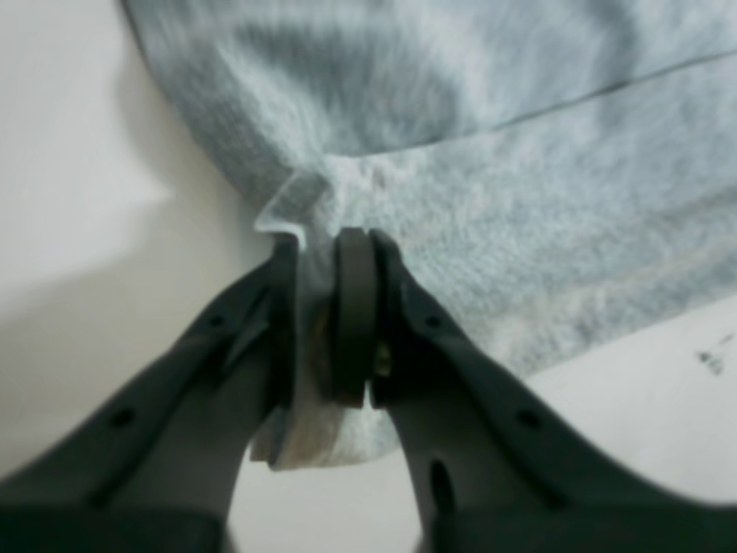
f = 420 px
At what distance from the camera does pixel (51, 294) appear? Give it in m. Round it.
About 0.13 meters.

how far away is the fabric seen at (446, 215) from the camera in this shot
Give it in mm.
About 141 millimeters.

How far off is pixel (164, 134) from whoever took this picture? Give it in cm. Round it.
About 13 centimeters.

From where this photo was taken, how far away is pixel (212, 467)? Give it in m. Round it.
About 0.07 meters.

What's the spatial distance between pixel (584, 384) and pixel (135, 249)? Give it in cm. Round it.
About 17 centimeters.

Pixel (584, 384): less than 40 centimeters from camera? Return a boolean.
True

